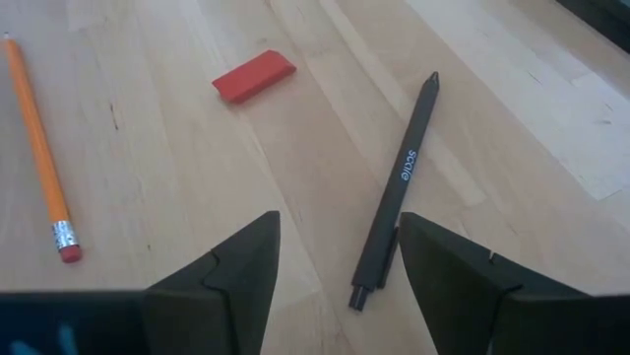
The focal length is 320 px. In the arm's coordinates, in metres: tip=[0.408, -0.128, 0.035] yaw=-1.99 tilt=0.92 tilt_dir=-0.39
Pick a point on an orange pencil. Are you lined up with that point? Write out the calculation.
Orange pencil: pixel (40, 148)
Spot straight below the gripper: (341, 268)
Error right in the image ≈ -0.164 m
Error up in the image ≈ 0.064 m
Image right, in the arm's axes = (cos(yaw), sin(yaw)) = (cos(-1.99), sin(-1.99)) = (-0.407, -0.913)
Image up, in the arm's axes = (-sin(yaw), cos(yaw)) = (0.913, -0.407)
Move = error right · image right + error up · image up = -0.164 · (-0.407, -0.913) + 0.064 · (0.913, -0.407) = (0.125, 0.124) m
Goal = tip + move = (0.408, -0.128) + (0.125, 0.124) = (0.533, -0.004) m
Distance to move = √(0.125² + 0.124²) = 0.176 m
Lined up (within 0.02 m)? 0.176 ≥ 0.02, so no
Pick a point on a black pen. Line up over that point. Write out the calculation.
Black pen: pixel (399, 187)
Spot straight below the gripper: (341, 268)
Error right in the image ≈ 0.029 m
Error up in the image ≈ 0.037 m
Image right, in the arm's axes = (cos(yaw), sin(yaw)) = (cos(-1.99), sin(-1.99)) = (-0.407, -0.913)
Image up, in the arm's axes = (-sin(yaw), cos(yaw)) = (0.913, -0.407)
Move = error right · image right + error up · image up = 0.029 · (-0.407, -0.913) + 0.037 · (0.913, -0.407) = (0.022, -0.042) m
Goal = tip + move = (0.408, -0.128) + (0.022, -0.042) = (0.430, -0.170) m
Distance to move = √(0.022² + (-0.042)²) = 0.047 m
Lined up before moving (within 0.02 m)? 0.047 ≥ 0.02, so no
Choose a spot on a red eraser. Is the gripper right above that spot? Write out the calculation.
Red eraser: pixel (254, 76)
Spot straight below the gripper: (341, 268)
Error right in the image ≈ -0.050 m
Error up in the image ≈ 0.114 m
Image right, in the arm's axes = (cos(yaw), sin(yaw)) = (cos(-1.99), sin(-1.99)) = (-0.407, -0.913)
Image up, in the arm's axes = (-sin(yaw), cos(yaw)) = (0.913, -0.407)
Move = error right · image right + error up · image up = -0.050 · (-0.407, -0.913) + 0.114 · (0.913, -0.407) = (0.124, -0.001) m
Goal = tip + move = (0.408, -0.128) + (0.124, -0.001) = (0.532, -0.129) m
Distance to move = √(0.124² + (-0.001)²) = 0.124 m
Lined up (within 0.02 m)? 0.124 ≥ 0.02, so no
